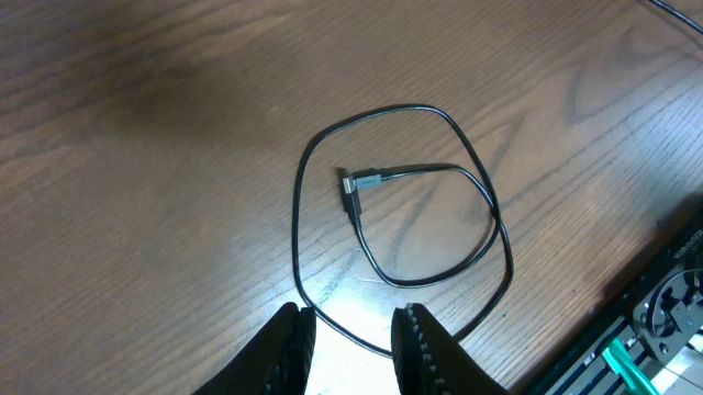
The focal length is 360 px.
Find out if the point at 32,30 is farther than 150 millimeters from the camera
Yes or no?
Yes.
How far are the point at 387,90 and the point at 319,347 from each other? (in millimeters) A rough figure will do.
About 218 millimeters, straight-line.
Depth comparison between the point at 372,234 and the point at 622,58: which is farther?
The point at 622,58 is further.
